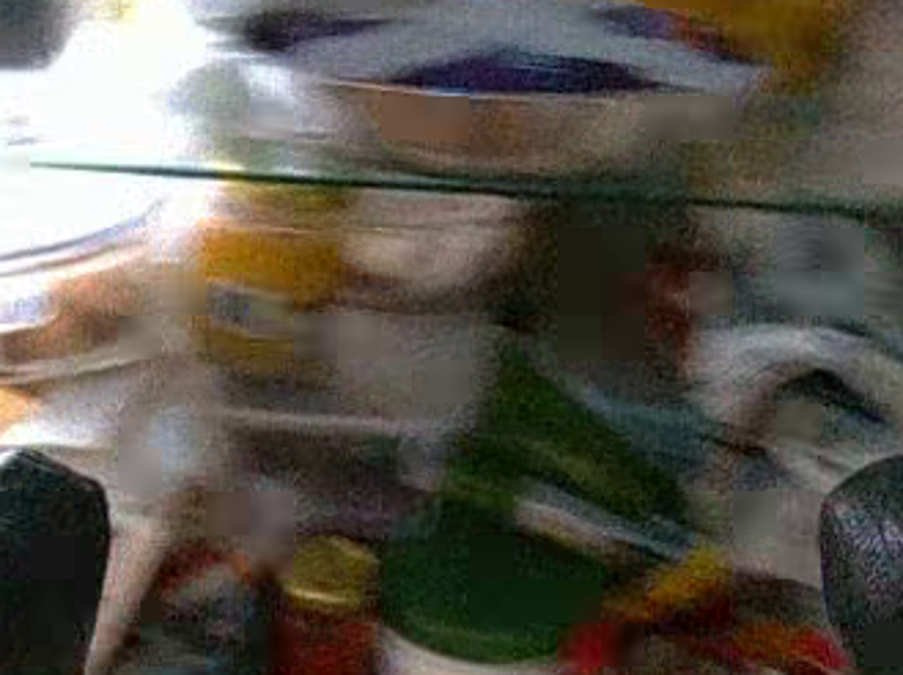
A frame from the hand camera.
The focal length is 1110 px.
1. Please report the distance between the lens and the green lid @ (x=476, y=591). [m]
0.444 meters
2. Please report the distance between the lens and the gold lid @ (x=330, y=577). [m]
0.436 meters
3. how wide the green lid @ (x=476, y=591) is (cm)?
8.0 centimeters
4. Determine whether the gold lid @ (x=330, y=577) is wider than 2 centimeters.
yes
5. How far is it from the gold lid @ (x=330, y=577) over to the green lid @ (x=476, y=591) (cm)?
5.9 centimeters
